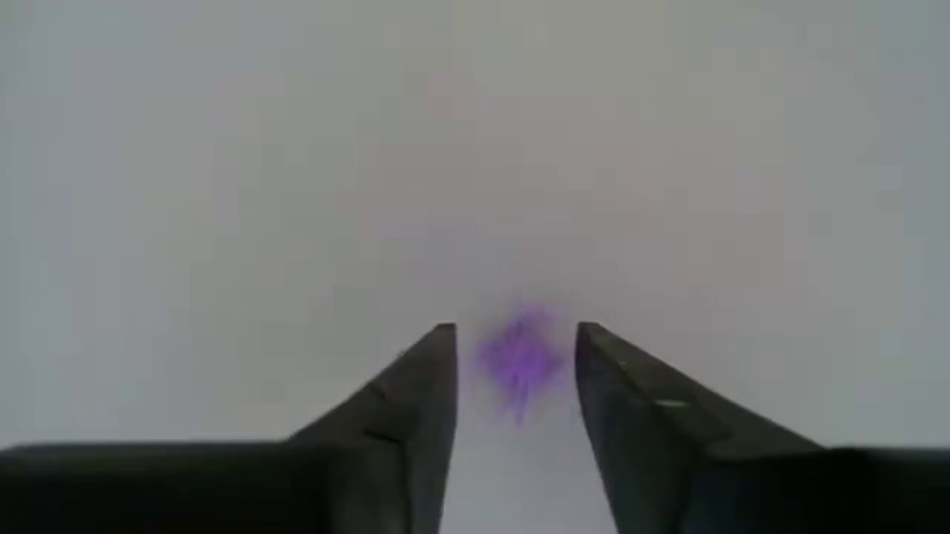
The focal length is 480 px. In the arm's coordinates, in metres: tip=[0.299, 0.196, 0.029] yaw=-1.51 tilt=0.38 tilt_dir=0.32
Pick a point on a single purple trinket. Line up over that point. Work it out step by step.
Single purple trinket: pixel (518, 364)
Going straight down, the gripper lands at: (520, 331)
Error right in the picture ≈ -0.002 m
Error up in the picture ≈ -0.010 m
Picture right, in the arm's axes = (cos(yaw), sin(yaw)) = (cos(-1.51), sin(-1.51)) = (0.061, -0.998)
Picture up, in the arm's axes = (-sin(yaw), cos(yaw)) = (0.998, 0.061)
Move = error right × picture right + error up × picture up = -0.002 × (0.061, -0.998) + (-0.010) × (0.998, 0.061) = (-0.010, 0.001) m
Target = tip + move = (0.299, 0.196) + (-0.010, 0.001) = (0.289, 0.197) m
Distance to move = √((-0.010)² + 0.001²) = 0.010 m
Already lined up (within 0.02 m)? 0.010 < 0.02, so yes
